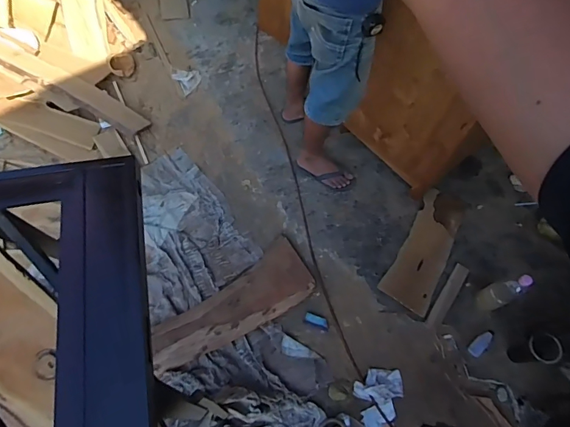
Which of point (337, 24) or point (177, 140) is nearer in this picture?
point (337, 24)

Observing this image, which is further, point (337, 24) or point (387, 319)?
point (387, 319)

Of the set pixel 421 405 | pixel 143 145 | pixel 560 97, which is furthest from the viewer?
pixel 143 145

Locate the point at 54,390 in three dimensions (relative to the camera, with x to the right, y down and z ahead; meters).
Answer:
(-0.381, 0.293, 0.669)

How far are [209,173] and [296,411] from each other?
3.223 ft

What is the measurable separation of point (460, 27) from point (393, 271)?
4.355 feet

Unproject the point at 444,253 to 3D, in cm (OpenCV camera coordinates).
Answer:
(58.5, 14.9, 150.7)

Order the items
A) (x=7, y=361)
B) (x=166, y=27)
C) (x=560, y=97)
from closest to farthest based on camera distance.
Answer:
(x=560, y=97)
(x=7, y=361)
(x=166, y=27)

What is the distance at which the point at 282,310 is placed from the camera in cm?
148.7

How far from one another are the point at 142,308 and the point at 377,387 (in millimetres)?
953

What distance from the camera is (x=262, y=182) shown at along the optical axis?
169.5 cm

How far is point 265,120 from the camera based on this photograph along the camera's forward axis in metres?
1.786

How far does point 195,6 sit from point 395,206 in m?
1.437

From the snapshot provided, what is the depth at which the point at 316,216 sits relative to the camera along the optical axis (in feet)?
5.184

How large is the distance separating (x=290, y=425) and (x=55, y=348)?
892 mm

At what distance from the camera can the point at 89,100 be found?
5.610 ft

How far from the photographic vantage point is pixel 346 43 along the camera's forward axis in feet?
3.739

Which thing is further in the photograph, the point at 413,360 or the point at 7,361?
the point at 413,360

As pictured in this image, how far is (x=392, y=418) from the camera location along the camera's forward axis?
1.334 m

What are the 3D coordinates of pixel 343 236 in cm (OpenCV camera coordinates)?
(21.9, 8.6, 153.6)

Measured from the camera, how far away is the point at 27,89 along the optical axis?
1.647 metres

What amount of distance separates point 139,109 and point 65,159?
38.6cm

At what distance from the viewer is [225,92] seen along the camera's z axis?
1863mm
